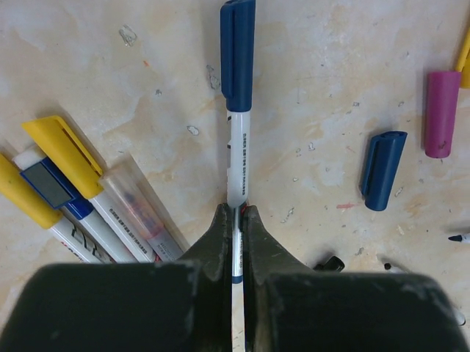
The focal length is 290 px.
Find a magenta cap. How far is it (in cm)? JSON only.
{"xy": [443, 82], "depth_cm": 12.3}
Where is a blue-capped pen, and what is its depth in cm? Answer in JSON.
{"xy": [237, 12], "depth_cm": 9.9}
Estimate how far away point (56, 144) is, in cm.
12.3
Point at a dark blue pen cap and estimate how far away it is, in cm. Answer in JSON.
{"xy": [385, 148], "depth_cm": 13.5}
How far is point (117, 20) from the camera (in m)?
0.114
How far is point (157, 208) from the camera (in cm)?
15.1
